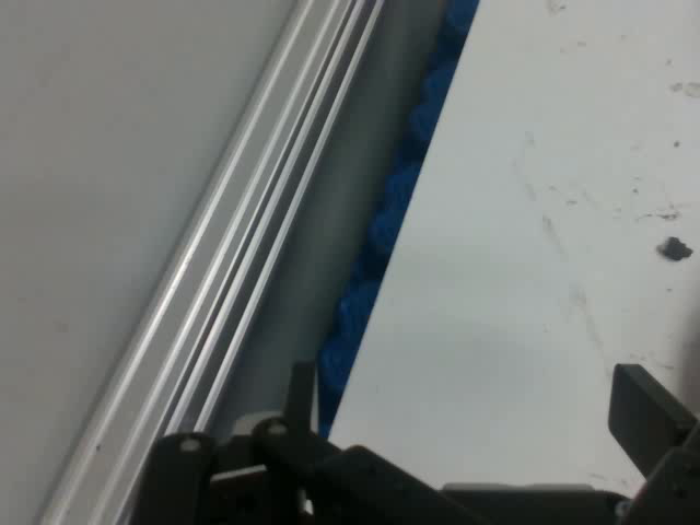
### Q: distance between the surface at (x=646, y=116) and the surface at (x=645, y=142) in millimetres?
About 21 mm

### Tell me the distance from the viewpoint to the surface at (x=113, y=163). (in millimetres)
About 452 mm

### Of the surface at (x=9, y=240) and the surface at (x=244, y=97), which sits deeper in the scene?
The surface at (x=244, y=97)

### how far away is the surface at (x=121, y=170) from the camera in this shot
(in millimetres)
About 459 mm

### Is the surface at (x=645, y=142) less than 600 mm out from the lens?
Yes

